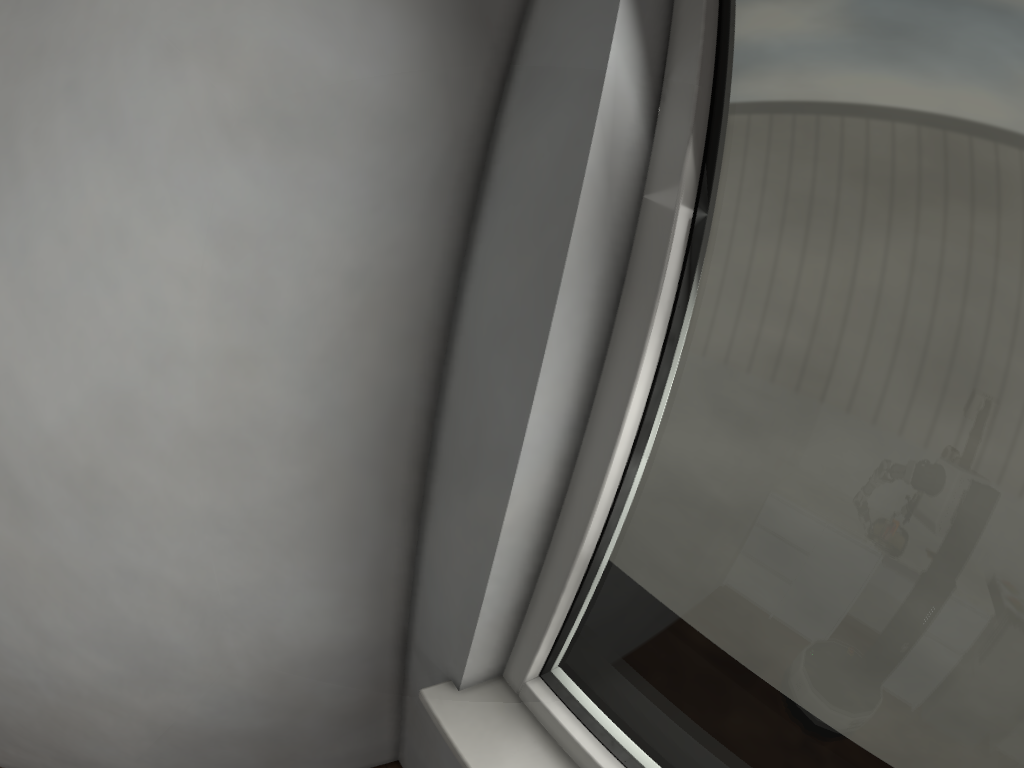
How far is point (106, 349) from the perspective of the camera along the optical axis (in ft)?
0.967

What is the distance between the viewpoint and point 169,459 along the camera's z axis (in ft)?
1.229

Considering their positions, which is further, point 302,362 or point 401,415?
point 401,415

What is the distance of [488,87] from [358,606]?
0.852 m

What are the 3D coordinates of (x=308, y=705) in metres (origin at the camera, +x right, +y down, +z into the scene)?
(-0.456, 0.720, 0.625)

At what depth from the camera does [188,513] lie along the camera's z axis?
404 mm

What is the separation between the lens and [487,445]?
0.464 metres

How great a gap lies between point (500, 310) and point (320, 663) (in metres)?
0.751

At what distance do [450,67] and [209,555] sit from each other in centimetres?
74.8

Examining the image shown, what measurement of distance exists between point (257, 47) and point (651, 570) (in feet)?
8.886

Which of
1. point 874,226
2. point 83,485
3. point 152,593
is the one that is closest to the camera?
point 83,485

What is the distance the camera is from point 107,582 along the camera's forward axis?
0.335m

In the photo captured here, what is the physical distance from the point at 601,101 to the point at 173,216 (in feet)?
1.513

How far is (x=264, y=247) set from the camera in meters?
0.377

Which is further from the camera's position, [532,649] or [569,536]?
[532,649]

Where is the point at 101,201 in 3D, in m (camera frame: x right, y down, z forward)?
(-0.441, -0.196, 0.241)

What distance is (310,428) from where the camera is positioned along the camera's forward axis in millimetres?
479

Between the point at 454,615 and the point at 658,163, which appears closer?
the point at 658,163

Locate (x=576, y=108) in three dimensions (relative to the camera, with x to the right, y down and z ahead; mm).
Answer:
(66, -282, 346)

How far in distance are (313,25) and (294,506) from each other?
0.625 m

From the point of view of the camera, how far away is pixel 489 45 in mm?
419

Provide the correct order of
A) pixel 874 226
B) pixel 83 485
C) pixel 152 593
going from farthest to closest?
pixel 874 226
pixel 152 593
pixel 83 485

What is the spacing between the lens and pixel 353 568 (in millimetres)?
585
